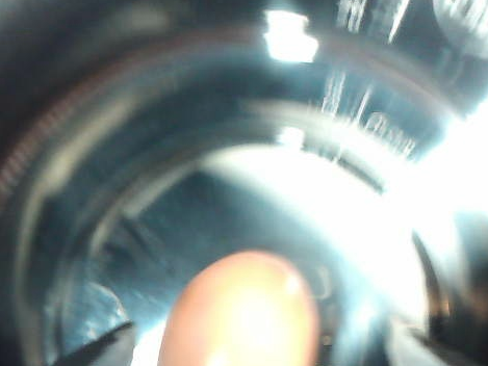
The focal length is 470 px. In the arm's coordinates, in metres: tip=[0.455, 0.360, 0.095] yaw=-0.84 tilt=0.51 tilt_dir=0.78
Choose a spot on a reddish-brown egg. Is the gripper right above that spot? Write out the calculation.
Reddish-brown egg: pixel (239, 354)
Where the gripper would land: (273, 333)
Error right in the image: about -0.008 m
Error up in the image: about -0.005 m
Image right, in the arm's axes = (cos(yaw), sin(yaw)) = (cos(-0.84), sin(-0.84)) = (0.667, -0.745)
Image up, in the arm's axes = (-sin(yaw), cos(yaw)) = (0.745, 0.667)
Move = error right * image right + error up * image up = -0.008 * (0.667, -0.745) + (-0.005) * (0.745, 0.667) = (-0.009, 0.003) m
Target = tip + move = (0.455, 0.360) + (-0.009, 0.003) = (0.446, 0.363) m
Length of the move = sqrt((-0.009)^2 + 0.003^2) = 0.009 m
Lined up (within 0.02 m)? 0.009 < 0.02, so yes
